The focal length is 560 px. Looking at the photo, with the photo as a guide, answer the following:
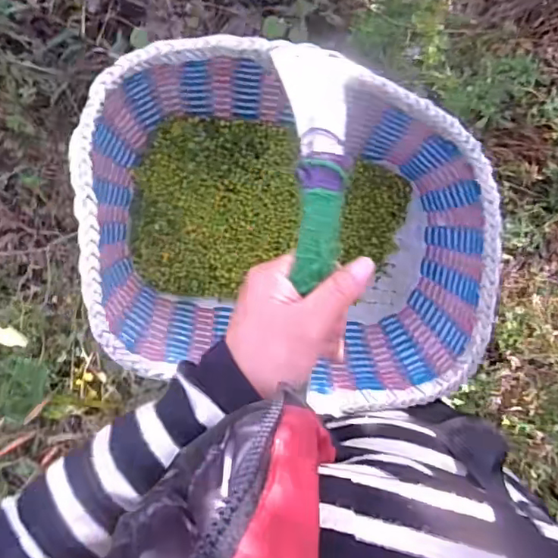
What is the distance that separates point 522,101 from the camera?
136.9 cm

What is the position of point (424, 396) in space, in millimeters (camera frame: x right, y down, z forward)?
(118, 96, 459)

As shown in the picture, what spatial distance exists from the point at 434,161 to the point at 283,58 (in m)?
0.177

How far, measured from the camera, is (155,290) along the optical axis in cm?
55.9

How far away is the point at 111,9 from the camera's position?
105.2 centimetres

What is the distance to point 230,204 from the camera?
1.788 feet

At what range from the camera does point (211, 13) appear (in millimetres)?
1208

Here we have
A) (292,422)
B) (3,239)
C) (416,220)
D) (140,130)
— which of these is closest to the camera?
(292,422)

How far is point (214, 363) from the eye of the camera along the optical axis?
328 millimetres

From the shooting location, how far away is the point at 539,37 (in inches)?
57.26

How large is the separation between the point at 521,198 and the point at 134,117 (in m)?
1.276

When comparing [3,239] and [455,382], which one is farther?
[3,239]

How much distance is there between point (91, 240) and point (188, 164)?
0.505ft

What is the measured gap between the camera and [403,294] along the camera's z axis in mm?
593

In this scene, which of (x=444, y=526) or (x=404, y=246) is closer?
(x=444, y=526)

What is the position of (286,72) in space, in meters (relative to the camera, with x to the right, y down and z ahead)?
(0.005, -0.139, 0.378)

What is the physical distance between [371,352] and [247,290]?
0.844 ft

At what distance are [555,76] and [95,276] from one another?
1351mm

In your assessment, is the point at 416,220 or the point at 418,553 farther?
the point at 416,220

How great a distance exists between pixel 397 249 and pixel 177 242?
230mm

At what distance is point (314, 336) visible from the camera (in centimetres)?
30.6

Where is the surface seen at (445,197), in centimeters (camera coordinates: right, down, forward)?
(15.3, -7.5, 51.6)

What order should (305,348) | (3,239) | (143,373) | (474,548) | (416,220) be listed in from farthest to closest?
(3,239) → (416,220) → (143,373) → (305,348) → (474,548)
